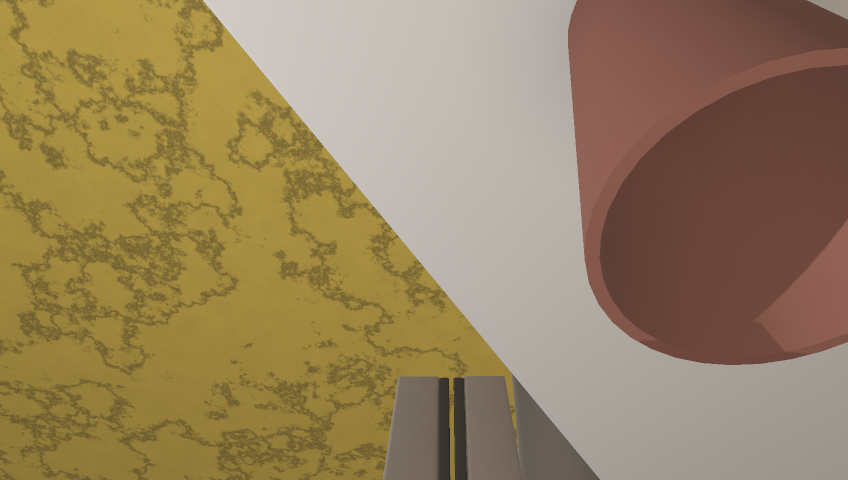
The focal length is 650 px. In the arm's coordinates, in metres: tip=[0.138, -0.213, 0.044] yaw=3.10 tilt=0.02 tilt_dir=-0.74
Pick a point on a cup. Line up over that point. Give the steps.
Cup: pixel (719, 183)
Spot straight below the gripper: (453, 121)
Gap right in the image ≈ 0.078 m
Gap up in the image ≈ 0.007 m (measured parallel to the ground, though from here the point appears below the landing spot)
Image right, in the arm's axes = (cos(yaw), sin(yaw)) = (cos(3.10), sin(3.10)) = (-0.999, 0.042)
Image up, in the arm's axes = (-sin(yaw), cos(yaw)) = (-0.042, -0.999)
Move = gap right × image right + gap up × image up = 0.078 × (-0.999, 0.042) + 0.007 × (-0.042, -0.999) = (-0.078, -0.004) m
Target = tip + move = (0.138, -0.213) + (-0.078, -0.004) = (0.060, -0.217) m
Length of the move = √((-0.078)² + (-0.004)²) = 0.078 m
Lined up before moving (within 0.02 m)? 0.078 ≥ 0.02, so no
